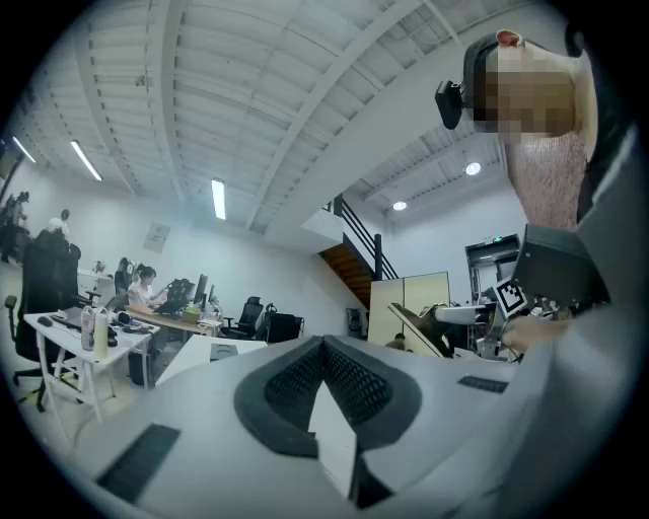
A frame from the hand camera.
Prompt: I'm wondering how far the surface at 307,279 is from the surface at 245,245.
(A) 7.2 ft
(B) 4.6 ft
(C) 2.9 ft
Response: A

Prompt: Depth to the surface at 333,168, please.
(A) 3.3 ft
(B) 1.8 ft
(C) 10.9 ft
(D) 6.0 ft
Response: D

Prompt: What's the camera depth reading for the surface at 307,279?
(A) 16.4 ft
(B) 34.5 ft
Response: A

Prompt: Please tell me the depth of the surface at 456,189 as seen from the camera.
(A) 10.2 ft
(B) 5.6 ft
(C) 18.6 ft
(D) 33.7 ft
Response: C

